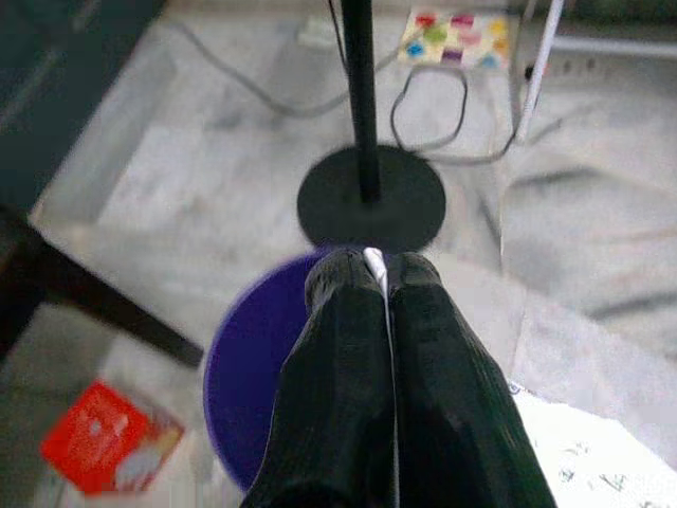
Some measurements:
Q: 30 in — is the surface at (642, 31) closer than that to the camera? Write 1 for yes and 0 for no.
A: 0
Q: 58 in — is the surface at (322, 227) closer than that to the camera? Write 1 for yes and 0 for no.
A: 1
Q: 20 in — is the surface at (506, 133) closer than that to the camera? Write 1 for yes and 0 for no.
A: 0
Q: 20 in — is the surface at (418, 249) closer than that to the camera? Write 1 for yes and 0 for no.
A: 0
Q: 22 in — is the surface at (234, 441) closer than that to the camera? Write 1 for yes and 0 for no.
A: 1
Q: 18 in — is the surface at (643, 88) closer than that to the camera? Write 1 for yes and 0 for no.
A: 0
